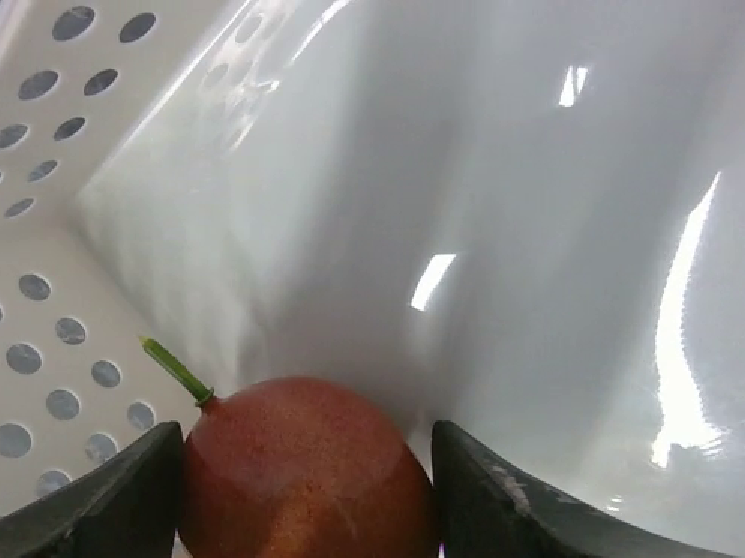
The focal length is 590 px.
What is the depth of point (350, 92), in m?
0.119
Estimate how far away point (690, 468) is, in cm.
12.7
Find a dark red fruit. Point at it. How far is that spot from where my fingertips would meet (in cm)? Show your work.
Where the fingertips would meet: pixel (307, 435), depth ≈ 14.9 cm
Dark red fruit: pixel (309, 525), depth ≈ 11.3 cm
Forward = object depth − fingertip depth = 11.3 − 14.9 = -3.6 cm
Right of the fingertips ≈ 0.1 cm
Down from the fingertips ≈ 1.3 cm
Distance = √(forward² + right² + down²) = √((-3.6)² + 0.1² + 1.3²) = 3.8 cm
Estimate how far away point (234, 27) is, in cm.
12.2
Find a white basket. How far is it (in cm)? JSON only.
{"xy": [15, 291], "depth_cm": 15.2}
